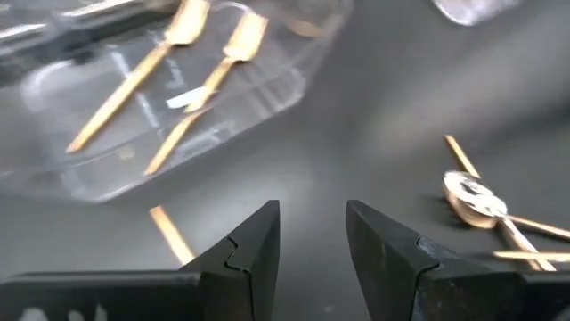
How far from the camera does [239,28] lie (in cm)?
30.7

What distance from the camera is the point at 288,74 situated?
29.8 cm

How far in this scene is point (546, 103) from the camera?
0.329 meters

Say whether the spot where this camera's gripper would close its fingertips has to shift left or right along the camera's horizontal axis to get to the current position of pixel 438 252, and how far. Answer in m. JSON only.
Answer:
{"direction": "right", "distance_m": 0.025}

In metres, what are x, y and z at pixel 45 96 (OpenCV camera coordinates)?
(-0.222, -0.061, 0.261)

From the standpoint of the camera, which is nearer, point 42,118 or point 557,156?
point 42,118

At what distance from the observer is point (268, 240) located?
75 millimetres

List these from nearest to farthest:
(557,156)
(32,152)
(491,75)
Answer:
(32,152) → (557,156) → (491,75)

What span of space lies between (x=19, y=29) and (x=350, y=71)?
31.5cm

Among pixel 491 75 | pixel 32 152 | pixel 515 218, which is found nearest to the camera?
pixel 32 152

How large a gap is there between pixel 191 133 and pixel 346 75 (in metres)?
0.171

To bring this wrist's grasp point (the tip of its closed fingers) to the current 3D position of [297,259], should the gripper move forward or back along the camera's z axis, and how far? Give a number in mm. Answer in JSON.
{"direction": "forward", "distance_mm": 130}

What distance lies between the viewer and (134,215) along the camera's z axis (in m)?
0.237

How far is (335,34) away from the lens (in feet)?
1.074

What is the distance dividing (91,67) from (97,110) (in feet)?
0.160

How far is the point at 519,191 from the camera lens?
0.286 metres

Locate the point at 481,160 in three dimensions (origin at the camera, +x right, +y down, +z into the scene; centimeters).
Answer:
(19.8, -0.2, 29.3)

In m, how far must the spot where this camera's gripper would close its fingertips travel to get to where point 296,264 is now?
0.144

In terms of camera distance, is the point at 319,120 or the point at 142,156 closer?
the point at 142,156

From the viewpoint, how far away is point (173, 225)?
23.8 cm

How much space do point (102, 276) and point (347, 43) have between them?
33.9 cm

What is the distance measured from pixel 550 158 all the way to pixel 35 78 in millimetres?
522

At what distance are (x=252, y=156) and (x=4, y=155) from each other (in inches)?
8.21

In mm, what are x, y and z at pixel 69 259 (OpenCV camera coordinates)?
(-170, 74, 221)

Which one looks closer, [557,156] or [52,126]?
[52,126]

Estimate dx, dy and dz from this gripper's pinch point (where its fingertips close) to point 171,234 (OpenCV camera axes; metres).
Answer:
(-0.106, 0.039, 0.126)

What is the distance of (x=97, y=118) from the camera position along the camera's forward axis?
257 mm
